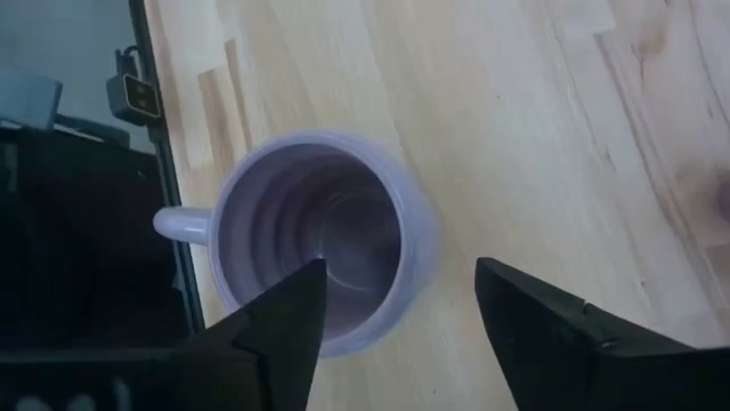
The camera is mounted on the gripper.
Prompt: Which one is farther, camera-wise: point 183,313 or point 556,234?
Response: I'd go with point 183,313.

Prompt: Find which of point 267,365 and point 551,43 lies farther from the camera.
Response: It would be point 551,43.

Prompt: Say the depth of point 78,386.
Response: 3.6 centimetres, roughly.

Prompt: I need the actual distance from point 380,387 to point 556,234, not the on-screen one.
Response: 13.7 centimetres or so.

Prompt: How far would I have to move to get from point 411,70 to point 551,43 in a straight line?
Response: It comes to 21.0 centimetres.

